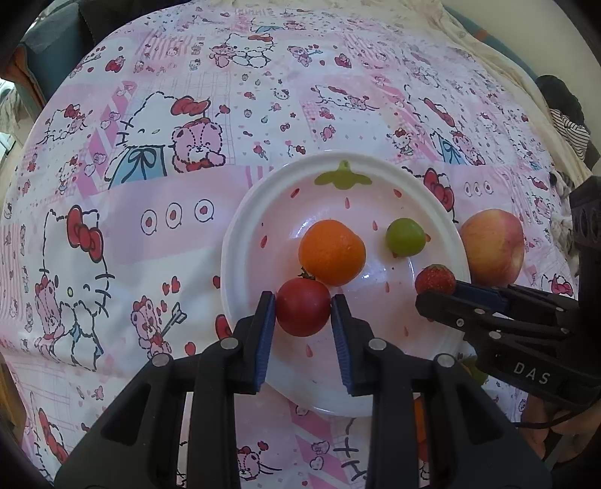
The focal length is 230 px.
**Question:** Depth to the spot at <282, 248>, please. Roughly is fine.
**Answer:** 16 centimetres

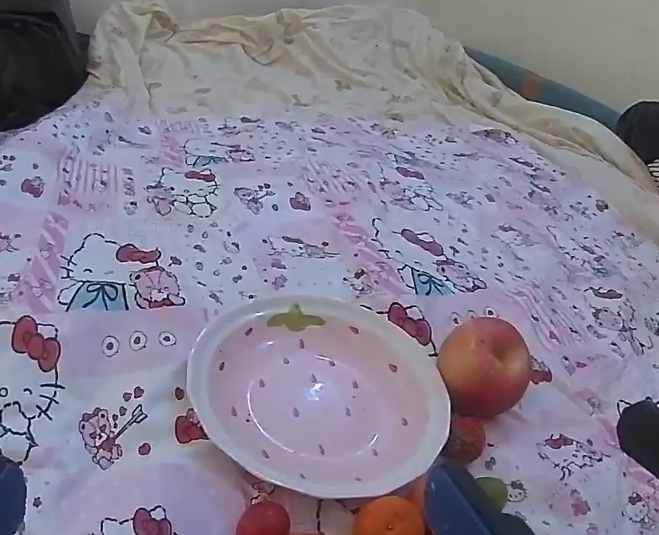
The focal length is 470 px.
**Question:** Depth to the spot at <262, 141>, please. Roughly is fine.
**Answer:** 76 centimetres

